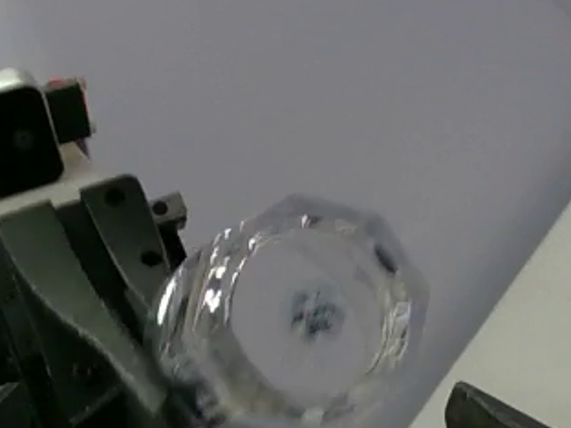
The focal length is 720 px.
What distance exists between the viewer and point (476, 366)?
2.589 feet

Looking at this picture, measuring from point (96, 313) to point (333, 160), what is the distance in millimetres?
663

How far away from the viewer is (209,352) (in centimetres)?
15.6

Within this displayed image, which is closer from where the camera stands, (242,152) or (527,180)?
(242,152)

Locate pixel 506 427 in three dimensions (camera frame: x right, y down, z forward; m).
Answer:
(0.034, 0.033, 0.111)

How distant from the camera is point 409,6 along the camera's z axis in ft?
2.809

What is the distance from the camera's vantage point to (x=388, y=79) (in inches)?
33.69

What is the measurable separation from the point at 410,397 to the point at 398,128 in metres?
0.329

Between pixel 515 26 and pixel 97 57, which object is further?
pixel 515 26

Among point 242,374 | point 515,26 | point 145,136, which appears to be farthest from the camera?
point 515,26

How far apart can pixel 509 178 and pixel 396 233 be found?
0.530 feet

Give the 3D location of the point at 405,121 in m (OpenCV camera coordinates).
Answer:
(0.139, -0.106, 0.865)

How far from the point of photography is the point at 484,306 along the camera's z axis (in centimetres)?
90.8

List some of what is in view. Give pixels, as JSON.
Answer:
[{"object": "glass", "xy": [290, 321]}]

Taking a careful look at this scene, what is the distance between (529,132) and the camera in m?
0.912

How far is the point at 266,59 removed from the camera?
2.669ft

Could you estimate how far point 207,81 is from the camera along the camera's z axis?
796mm

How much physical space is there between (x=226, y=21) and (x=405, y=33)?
210 mm
